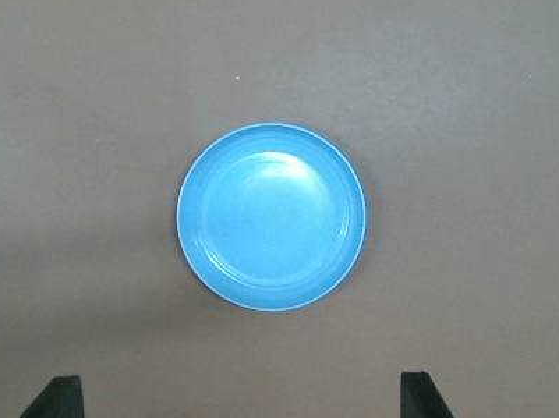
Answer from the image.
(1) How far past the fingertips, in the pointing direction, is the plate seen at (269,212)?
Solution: Approx. 16.5 inches.
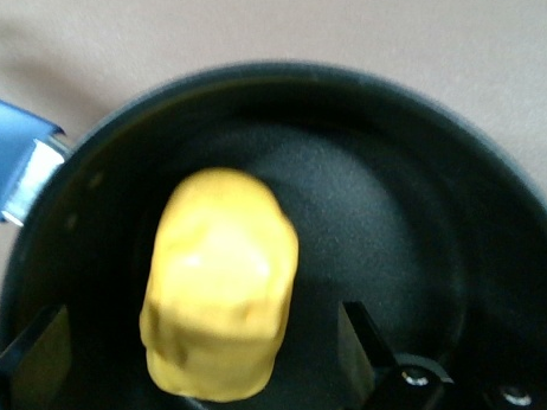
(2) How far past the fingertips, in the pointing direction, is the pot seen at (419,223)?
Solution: Approx. 1.3 inches.
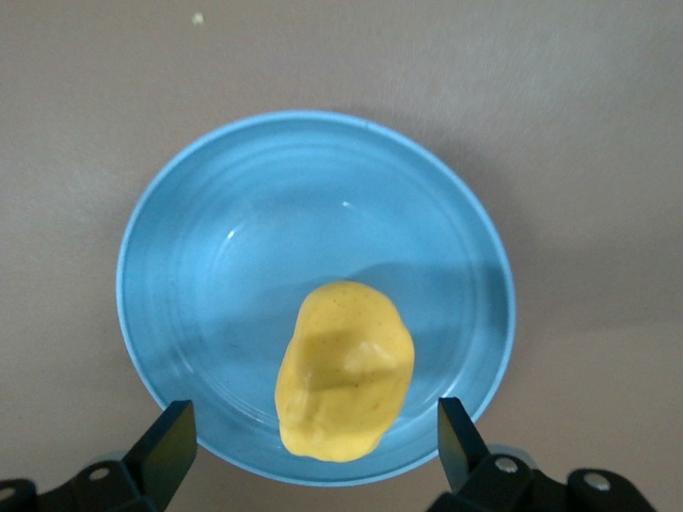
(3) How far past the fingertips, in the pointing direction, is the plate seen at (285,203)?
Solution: Approx. 2.2 inches.
